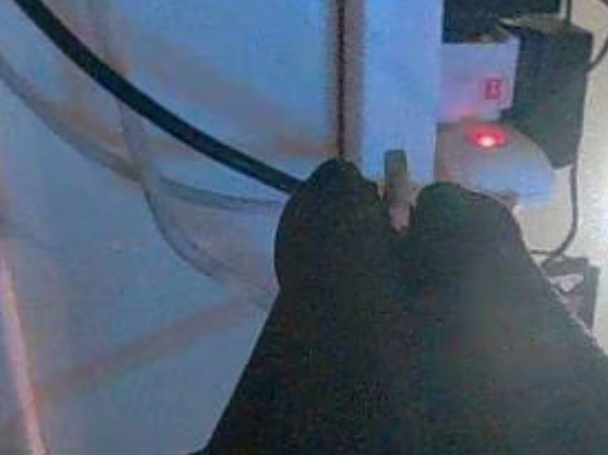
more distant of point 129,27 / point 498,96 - point 498,96
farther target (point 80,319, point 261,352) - point 80,319
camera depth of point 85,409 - 49.2 centimeters
